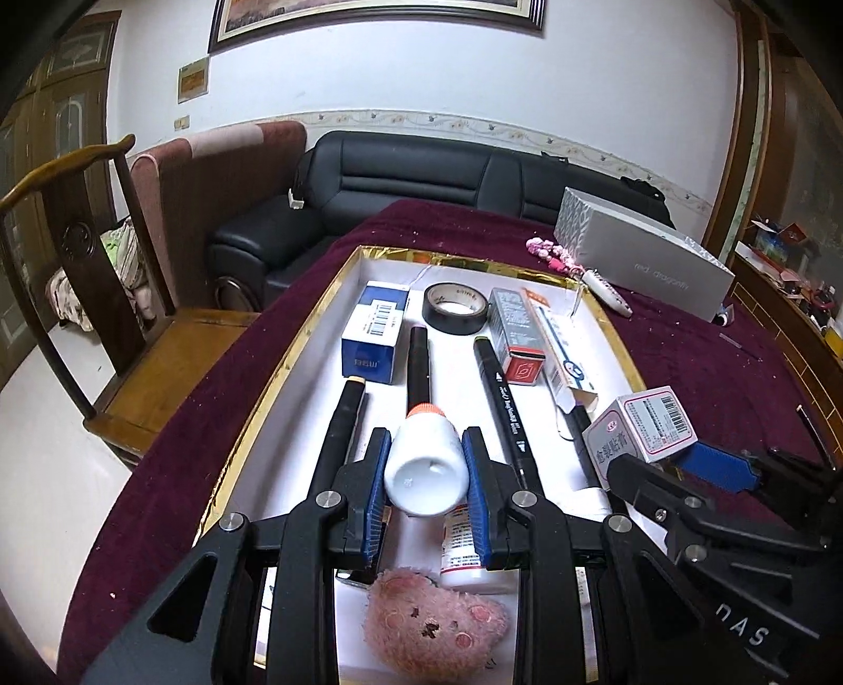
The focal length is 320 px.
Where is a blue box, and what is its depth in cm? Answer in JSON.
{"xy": [374, 330], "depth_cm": 20.1}
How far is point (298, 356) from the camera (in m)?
0.181
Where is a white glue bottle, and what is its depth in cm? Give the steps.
Location: (427, 475)
Endpoints: (384, 472), (463, 452)
Size in the image = sqrt((463 - 384)^2 + (472 - 452)^2) = 81 px
Physical size: about 2.5 cm
Distance from the camera = focal length * physical size / size in the image = 320 * 2.5 / 81 = 9.9 cm
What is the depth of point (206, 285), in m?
1.031
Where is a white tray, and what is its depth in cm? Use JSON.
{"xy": [285, 364], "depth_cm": 16.5}
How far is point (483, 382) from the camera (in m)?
0.219
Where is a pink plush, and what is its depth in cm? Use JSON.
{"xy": [432, 627], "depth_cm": 8.5}
